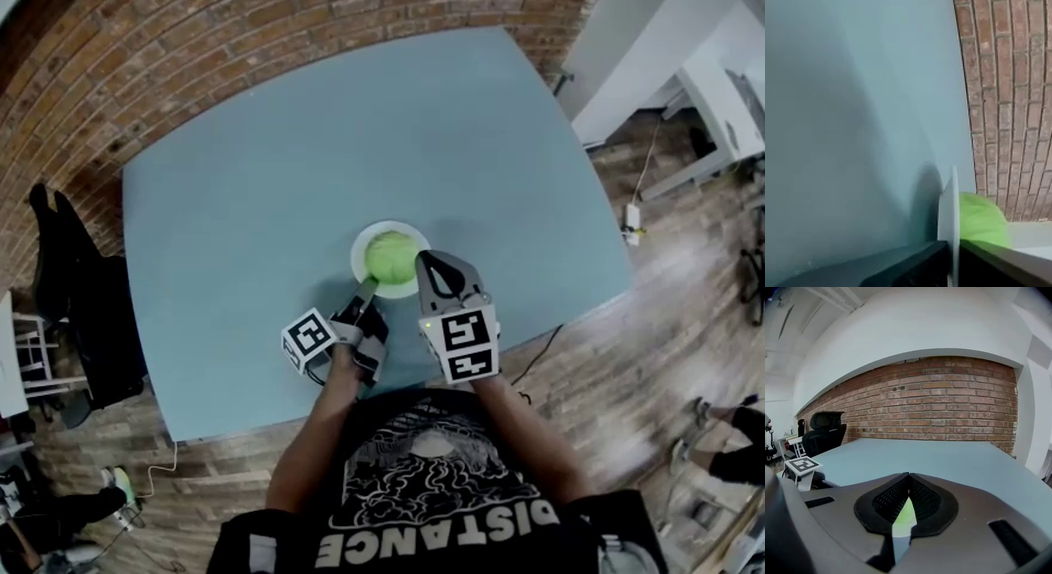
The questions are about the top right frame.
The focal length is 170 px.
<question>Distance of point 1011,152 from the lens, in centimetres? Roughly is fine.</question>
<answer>63 centimetres</answer>
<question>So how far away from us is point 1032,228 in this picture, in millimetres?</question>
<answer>775 millimetres</answer>
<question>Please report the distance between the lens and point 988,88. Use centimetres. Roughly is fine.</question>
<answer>54 centimetres</answer>
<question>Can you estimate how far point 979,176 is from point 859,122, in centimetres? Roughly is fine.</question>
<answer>78 centimetres</answer>
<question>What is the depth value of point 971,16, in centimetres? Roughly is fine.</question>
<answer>44 centimetres</answer>
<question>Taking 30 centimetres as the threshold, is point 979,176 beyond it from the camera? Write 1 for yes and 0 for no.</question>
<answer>1</answer>
